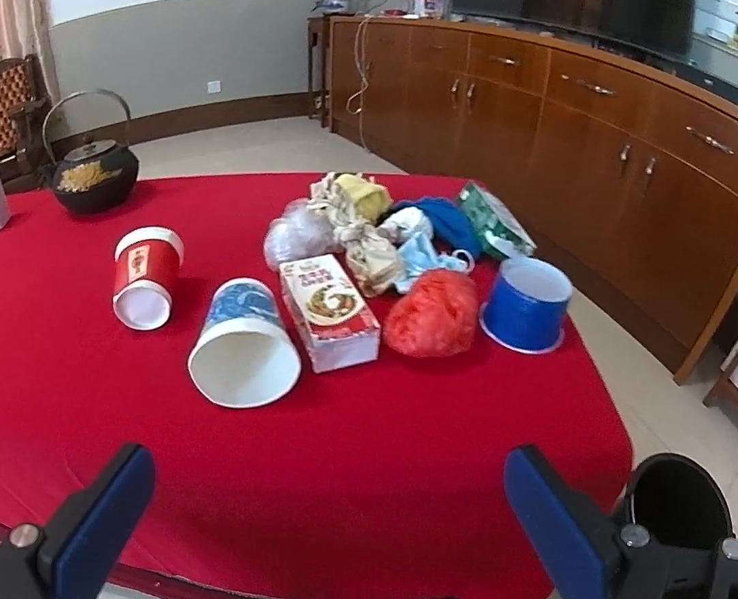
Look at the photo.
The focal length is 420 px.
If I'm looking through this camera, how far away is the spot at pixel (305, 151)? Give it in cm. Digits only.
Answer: 213
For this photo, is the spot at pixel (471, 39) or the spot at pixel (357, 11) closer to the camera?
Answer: spot at pixel (471, 39)
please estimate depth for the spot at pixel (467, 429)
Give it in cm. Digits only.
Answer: 28
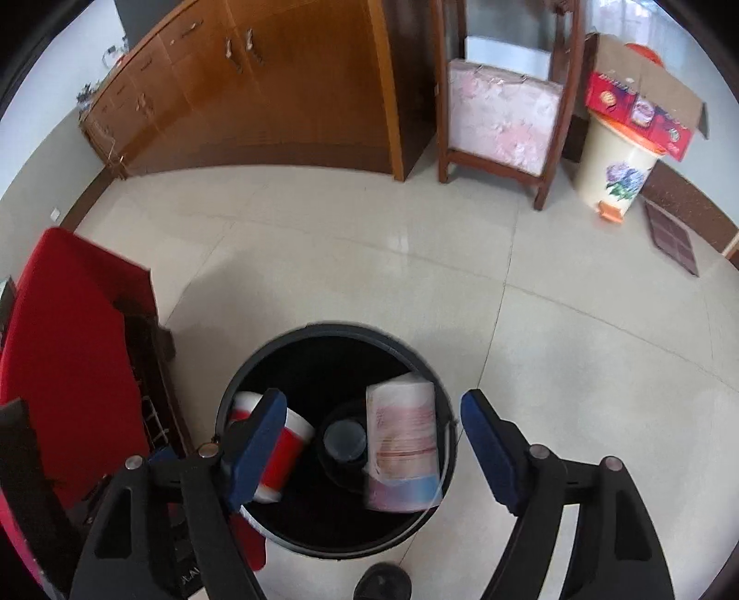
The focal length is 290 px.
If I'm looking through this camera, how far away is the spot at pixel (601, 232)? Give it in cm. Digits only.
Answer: 58
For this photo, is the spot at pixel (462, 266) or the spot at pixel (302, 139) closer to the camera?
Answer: spot at pixel (462, 266)
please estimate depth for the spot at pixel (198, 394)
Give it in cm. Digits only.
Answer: 53
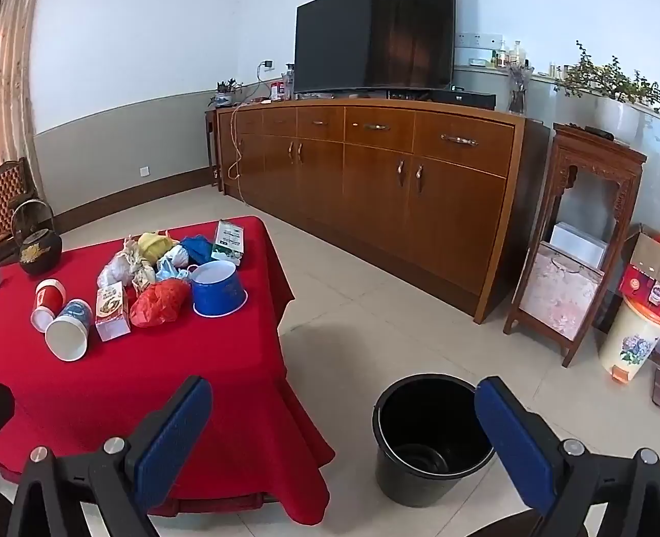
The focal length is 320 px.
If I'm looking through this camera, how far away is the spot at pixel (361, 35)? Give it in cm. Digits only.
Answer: 133
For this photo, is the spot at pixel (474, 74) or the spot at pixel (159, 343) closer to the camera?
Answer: spot at pixel (159, 343)
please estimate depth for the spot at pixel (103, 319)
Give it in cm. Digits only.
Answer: 36
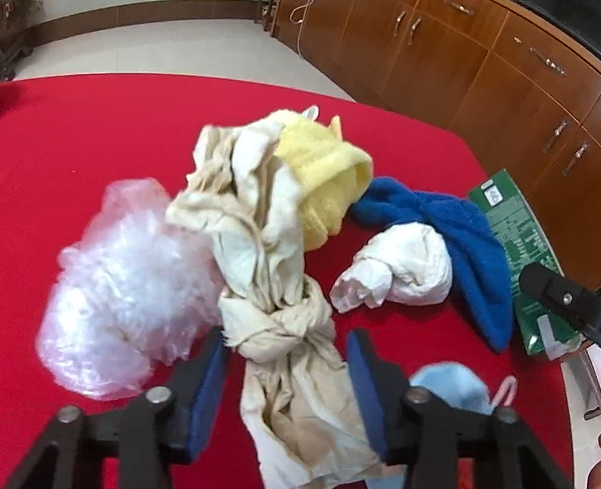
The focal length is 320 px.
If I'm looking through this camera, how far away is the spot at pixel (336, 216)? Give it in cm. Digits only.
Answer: 15
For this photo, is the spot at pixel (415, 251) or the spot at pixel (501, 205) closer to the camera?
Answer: spot at pixel (415, 251)
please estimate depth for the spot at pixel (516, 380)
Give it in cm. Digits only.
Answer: 15
